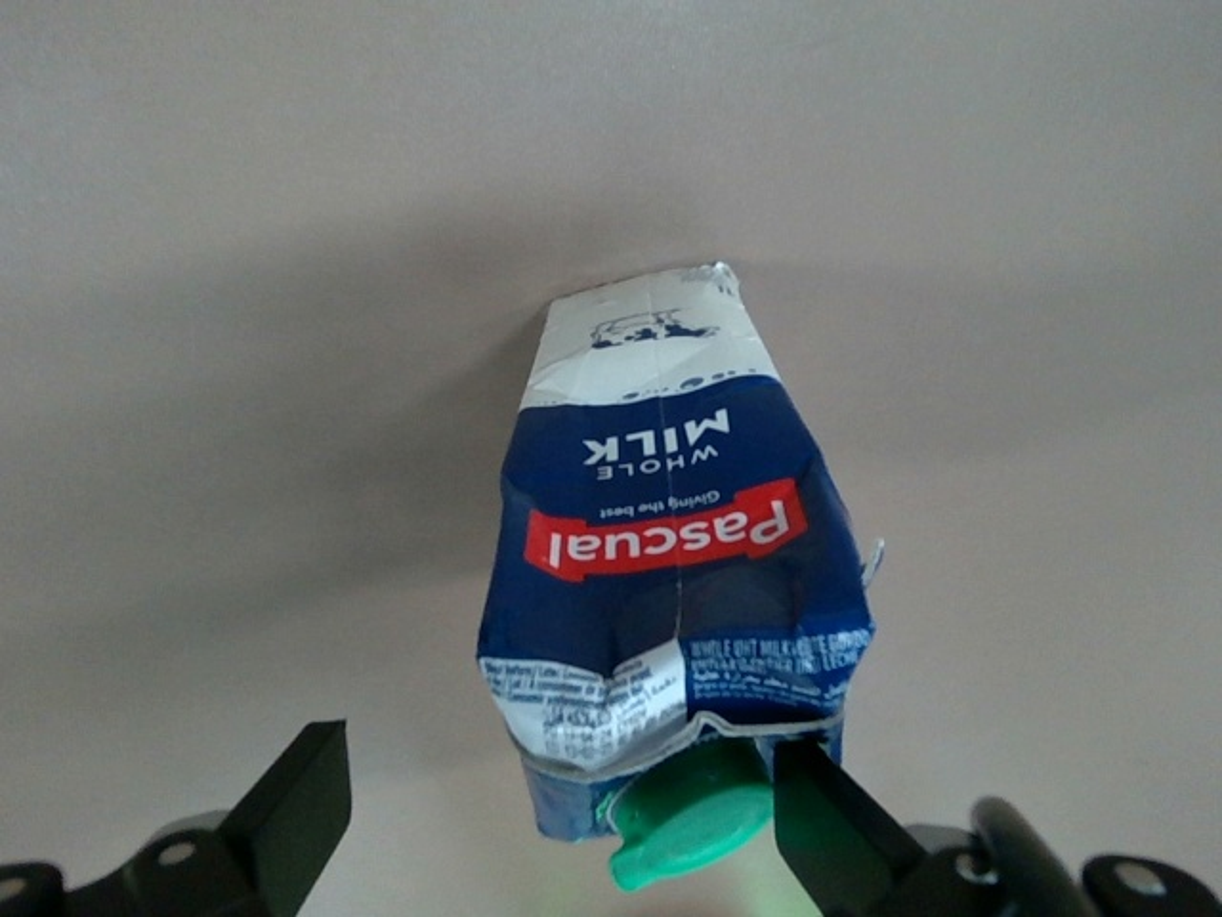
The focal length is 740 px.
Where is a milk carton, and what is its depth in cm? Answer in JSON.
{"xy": [669, 614], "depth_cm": 11.6}
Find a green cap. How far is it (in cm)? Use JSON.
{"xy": [684, 818], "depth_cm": 12.3}
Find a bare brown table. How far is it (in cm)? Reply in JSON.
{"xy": [247, 287], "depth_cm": 27.7}
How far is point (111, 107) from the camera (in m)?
0.25
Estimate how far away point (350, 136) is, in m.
0.26
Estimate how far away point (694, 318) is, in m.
0.23
